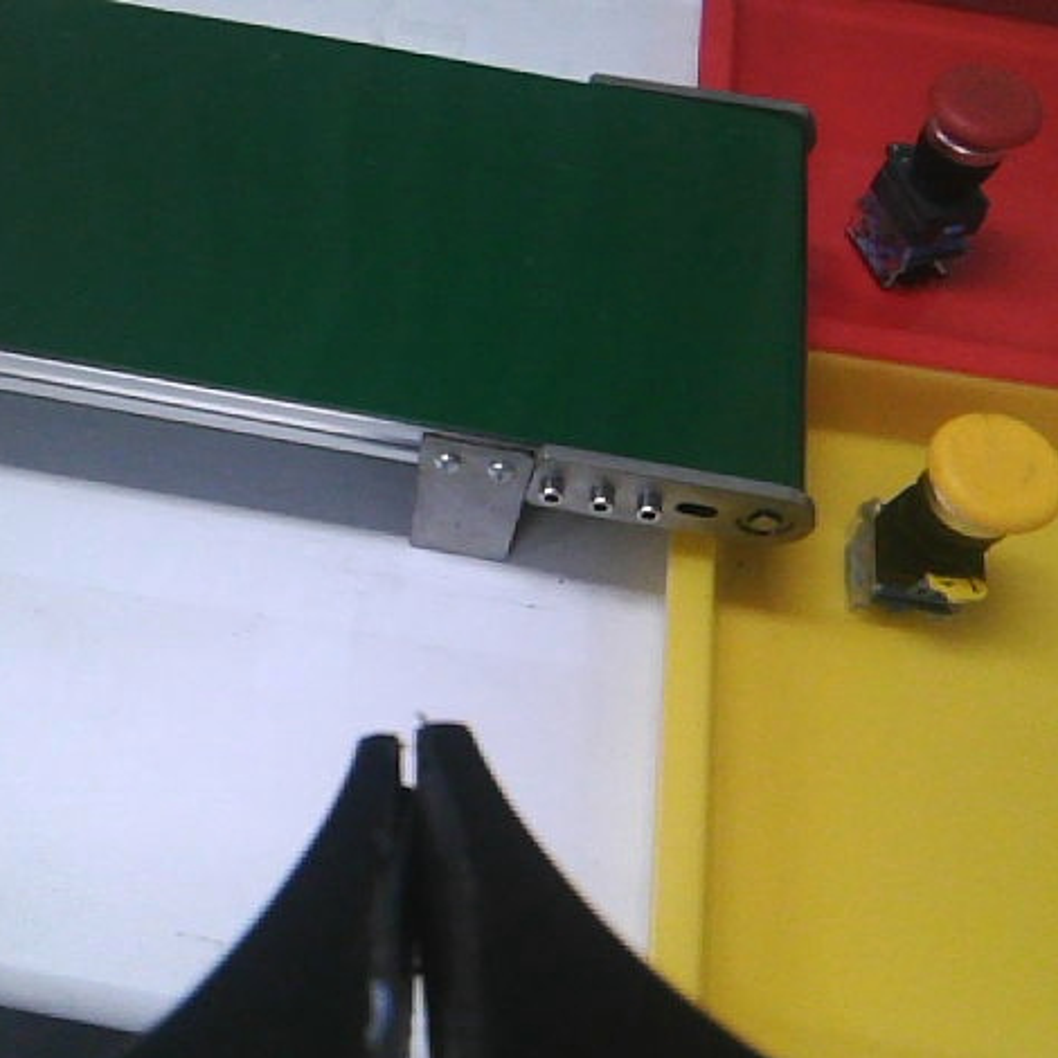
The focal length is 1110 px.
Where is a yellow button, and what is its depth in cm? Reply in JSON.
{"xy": [1000, 478], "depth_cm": 31.2}
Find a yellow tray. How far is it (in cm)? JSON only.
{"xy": [894, 834], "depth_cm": 33.7}
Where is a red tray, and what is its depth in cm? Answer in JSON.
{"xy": [1034, 309], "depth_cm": 43.6}
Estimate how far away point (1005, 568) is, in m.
0.383
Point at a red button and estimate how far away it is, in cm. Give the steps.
Pixel: (984, 106)
Edges: (933, 109), (1041, 109)
Size in pixels = 1041 - 933 = 108 px
Physical size: about 3.6 cm
Depth = focal length * physical size / size in pixels = 1110 * 3.6 / 108 = 37.0 cm
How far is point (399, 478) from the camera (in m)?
0.388
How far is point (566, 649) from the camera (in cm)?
36.2
